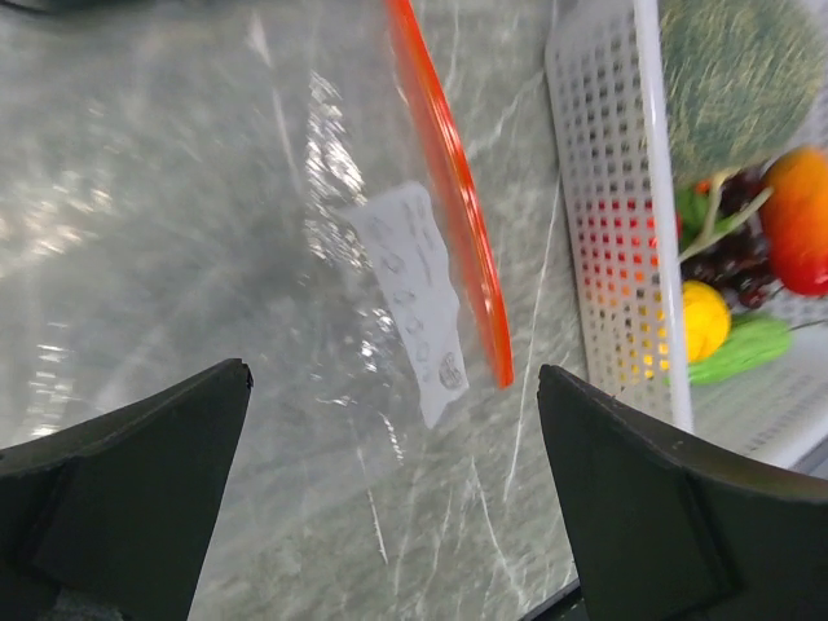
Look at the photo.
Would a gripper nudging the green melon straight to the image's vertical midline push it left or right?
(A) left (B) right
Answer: (A)
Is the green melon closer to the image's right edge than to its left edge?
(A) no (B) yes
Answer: (B)
